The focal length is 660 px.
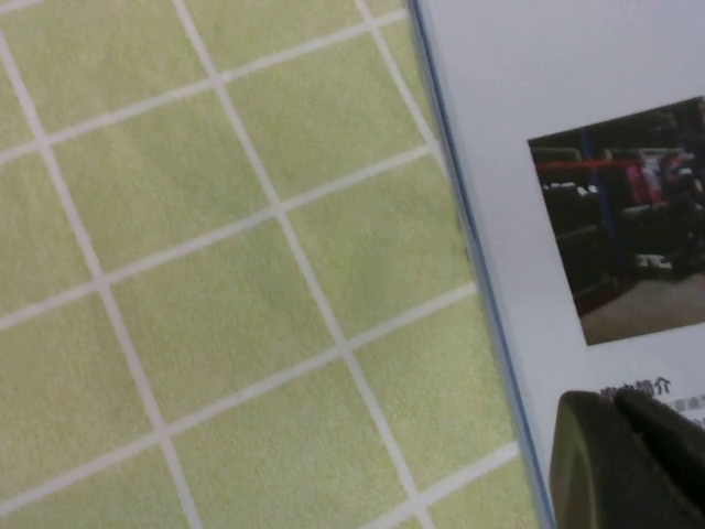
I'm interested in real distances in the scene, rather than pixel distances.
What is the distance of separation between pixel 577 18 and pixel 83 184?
184 mm

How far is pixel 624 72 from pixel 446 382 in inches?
5.14

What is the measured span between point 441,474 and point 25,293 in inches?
5.41

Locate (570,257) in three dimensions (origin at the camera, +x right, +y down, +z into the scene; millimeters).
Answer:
(73, -5, 220)

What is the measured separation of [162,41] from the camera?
233mm

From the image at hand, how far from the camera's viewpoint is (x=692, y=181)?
0.759ft

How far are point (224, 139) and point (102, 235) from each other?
51 mm

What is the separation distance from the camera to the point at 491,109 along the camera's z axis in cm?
23.5

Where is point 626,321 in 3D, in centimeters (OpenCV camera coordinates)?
(9.0, 1.6, 21.6)

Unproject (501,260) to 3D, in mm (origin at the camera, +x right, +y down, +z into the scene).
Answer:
(50, -4, 219)

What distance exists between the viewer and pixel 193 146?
22.3 cm

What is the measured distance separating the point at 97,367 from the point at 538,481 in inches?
5.36

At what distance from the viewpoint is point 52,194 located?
215 mm

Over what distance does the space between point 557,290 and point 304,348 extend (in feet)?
0.276

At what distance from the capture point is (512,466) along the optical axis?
20.1cm

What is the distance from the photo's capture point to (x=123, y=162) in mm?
220

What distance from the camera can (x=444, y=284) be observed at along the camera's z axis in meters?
0.216

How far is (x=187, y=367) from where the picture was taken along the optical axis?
203mm
